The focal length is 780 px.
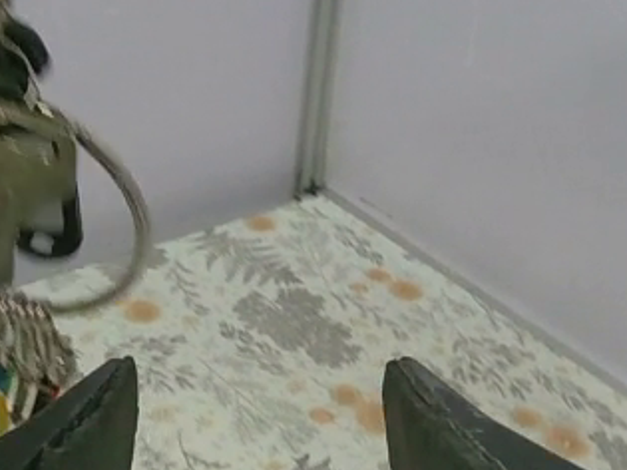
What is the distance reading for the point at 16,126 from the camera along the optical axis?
0.172m

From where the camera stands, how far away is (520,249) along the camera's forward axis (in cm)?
89.6

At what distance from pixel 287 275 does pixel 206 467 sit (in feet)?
1.010

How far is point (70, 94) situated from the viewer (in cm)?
86.5

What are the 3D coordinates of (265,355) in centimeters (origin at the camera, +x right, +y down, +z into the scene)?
(-4.9, 12.2, 78.5)

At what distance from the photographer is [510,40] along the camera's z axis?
83.6 cm

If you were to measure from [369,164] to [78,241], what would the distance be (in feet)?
2.878

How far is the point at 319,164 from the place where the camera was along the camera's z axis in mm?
1130

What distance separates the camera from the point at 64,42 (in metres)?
0.832

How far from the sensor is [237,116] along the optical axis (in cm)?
102.7

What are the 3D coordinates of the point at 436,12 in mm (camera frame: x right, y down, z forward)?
(138, -249, 903)

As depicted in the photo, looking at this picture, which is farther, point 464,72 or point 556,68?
point 464,72

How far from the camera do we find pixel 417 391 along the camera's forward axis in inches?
4.88

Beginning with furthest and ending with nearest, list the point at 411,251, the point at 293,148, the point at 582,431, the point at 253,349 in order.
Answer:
the point at 293,148 > the point at 411,251 > the point at 253,349 > the point at 582,431

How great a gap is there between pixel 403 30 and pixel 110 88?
1.152 ft

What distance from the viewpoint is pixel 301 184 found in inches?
45.10

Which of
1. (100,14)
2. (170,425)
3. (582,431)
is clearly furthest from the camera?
(100,14)

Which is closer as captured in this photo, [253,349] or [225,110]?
[253,349]

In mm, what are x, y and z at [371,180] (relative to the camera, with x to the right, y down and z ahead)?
(76, -73, 1064)

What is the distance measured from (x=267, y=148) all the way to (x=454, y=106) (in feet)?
0.925

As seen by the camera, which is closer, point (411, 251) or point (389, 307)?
point (389, 307)

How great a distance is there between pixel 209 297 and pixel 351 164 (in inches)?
12.91

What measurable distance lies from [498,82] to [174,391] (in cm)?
47.3
